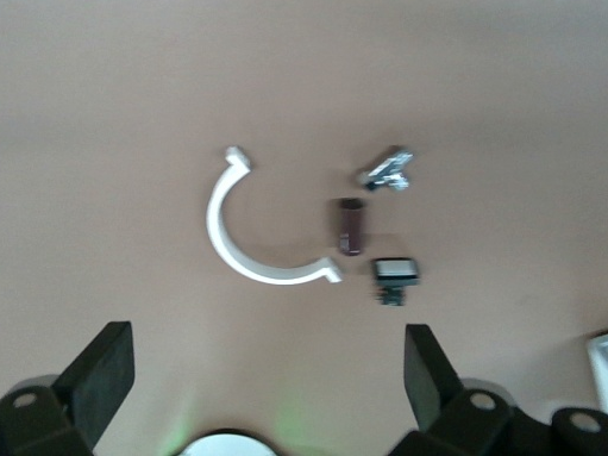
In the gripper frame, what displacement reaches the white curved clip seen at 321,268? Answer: right: 38 mm, then down: 80 mm, then forward: 372 mm
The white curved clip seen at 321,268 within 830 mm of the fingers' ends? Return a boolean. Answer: true
